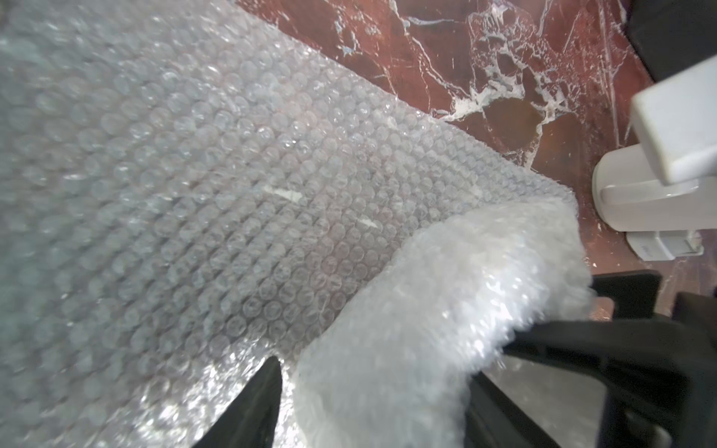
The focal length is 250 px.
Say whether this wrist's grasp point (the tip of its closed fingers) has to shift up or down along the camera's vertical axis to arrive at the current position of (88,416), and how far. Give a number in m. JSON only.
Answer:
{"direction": "down", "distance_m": 0.025}

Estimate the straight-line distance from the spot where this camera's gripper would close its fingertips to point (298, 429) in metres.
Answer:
0.075

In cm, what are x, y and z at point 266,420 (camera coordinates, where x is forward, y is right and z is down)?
(7.8, -2.8, 5.7)

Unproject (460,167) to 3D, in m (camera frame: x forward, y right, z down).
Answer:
(0.196, 0.081, -0.040)

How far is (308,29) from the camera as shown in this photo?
15.5 centimetres

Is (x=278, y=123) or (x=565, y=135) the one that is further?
(x=565, y=135)

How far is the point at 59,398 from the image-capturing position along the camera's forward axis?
10.1cm

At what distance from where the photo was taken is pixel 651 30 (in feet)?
1.009

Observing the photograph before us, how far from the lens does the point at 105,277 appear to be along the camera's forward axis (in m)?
0.109

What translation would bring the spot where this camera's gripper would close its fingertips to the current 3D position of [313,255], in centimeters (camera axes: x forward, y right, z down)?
(5.0, -2.5, -3.2)

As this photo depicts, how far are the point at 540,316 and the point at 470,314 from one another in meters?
0.029

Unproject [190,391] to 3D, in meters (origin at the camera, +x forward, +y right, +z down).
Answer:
(0.118, -0.079, 0.075)

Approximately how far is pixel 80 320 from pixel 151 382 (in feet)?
0.125

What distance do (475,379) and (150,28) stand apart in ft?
0.649

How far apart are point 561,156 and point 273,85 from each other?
0.276m

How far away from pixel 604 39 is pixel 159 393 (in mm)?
515

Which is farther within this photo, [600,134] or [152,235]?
[600,134]

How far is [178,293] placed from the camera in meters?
0.119

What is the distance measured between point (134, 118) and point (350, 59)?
0.123m

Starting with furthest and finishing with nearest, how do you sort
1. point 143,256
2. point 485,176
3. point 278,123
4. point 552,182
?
point 552,182, point 485,176, point 278,123, point 143,256

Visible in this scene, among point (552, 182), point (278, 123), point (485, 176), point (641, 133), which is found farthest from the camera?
point (552, 182)

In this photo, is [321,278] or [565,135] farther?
[565,135]

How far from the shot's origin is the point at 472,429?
0.266ft

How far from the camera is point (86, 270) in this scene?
0.107 metres

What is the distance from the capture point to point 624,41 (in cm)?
32.2

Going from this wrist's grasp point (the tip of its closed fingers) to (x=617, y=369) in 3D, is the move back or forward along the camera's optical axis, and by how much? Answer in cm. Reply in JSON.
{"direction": "back", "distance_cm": 2.9}

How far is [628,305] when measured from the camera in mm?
125
